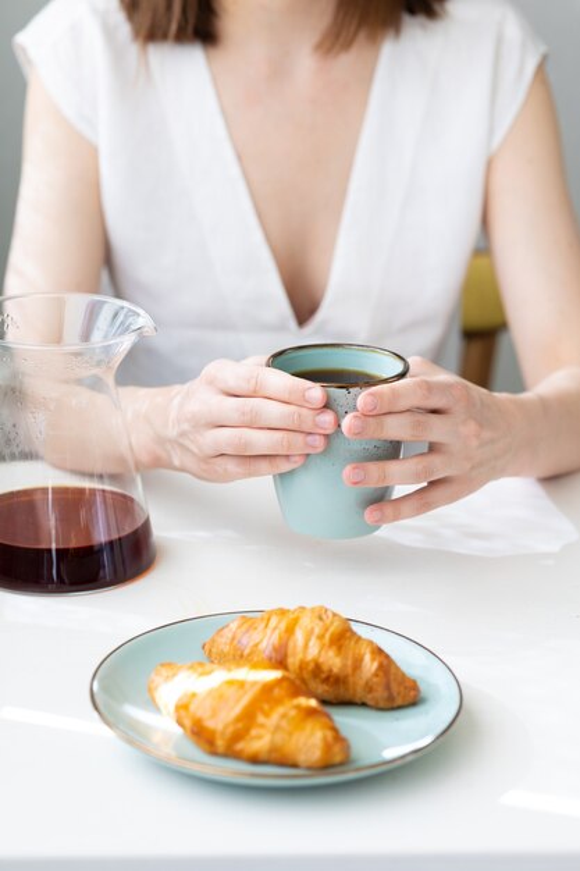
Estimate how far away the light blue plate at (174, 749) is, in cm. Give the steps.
Edge pixels: (89, 689), (461, 710)
Physical size: about 18.0 cm
Apparent size = sqrt((461 - 89)^2 + (710 - 689)^2) = 373 px
Focal length: about 1760 px
Distance from the camera = focal length * physical size / apparent size = 1760 * 18.0 / 373 = 84.9 cm
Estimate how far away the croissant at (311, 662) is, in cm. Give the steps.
Edge pixels: (217, 629), (418, 701)
Physical size: about 10.4 cm
Apparent size = sqrt((418 - 217)^2 + (701 - 629)^2) = 214 px
Distance from the camera = focal length * physical size / apparent size = 1760 * 10.4 / 214 = 85.5 cm
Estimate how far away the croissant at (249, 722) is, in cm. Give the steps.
Edge pixels: (154, 704), (336, 724)
Physical size: about 8.4 cm
Apparent size = sqrt((336 - 154)^2 + (724 - 704)^2) = 183 px
Distance from the camera = focal length * physical size / apparent size = 1760 * 8.4 / 183 = 80.8 cm
